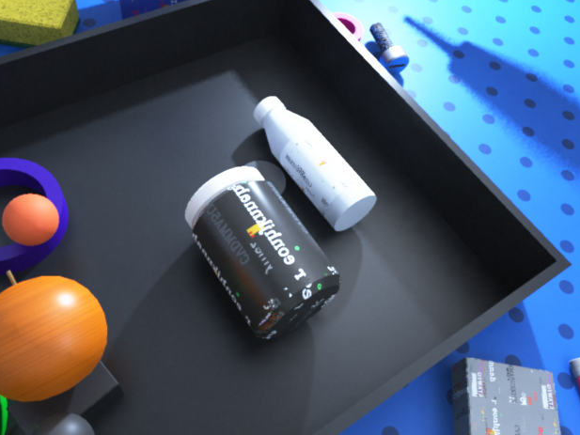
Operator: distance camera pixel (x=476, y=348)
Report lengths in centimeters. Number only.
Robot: 46.2
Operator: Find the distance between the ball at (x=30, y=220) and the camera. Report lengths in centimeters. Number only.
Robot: 39.1
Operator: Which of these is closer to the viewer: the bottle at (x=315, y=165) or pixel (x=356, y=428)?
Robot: pixel (x=356, y=428)
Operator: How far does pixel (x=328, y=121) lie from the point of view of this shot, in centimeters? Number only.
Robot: 56.5
